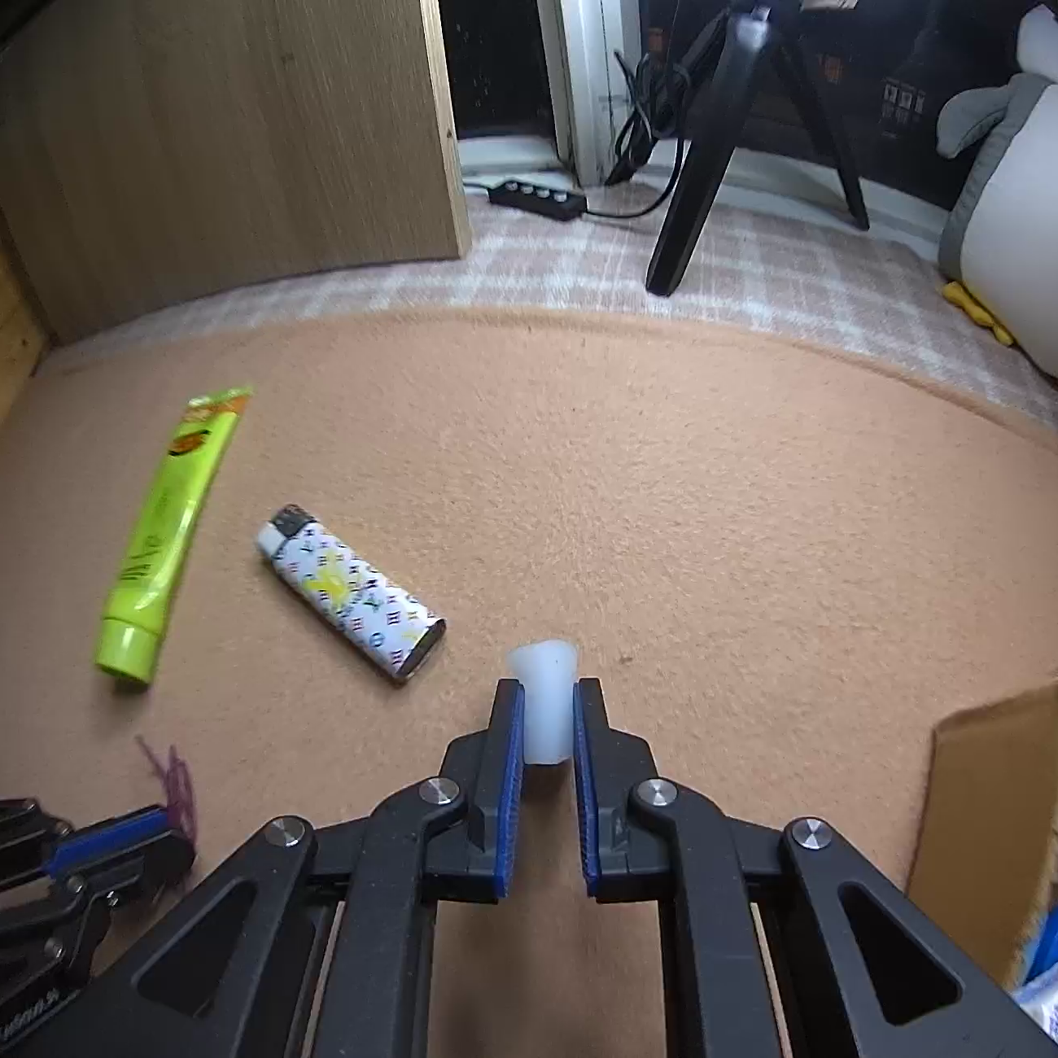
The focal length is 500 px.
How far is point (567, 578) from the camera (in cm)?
15.7
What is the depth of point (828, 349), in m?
0.19
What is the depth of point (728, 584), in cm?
15.0
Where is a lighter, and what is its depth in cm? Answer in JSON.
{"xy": [350, 591], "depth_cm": 15.2}
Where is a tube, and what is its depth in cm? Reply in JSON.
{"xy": [167, 530], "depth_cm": 17.2}
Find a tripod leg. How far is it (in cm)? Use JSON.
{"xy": [696, 188], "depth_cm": 17.5}
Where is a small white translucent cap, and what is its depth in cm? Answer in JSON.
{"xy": [543, 668], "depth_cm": 12.6}
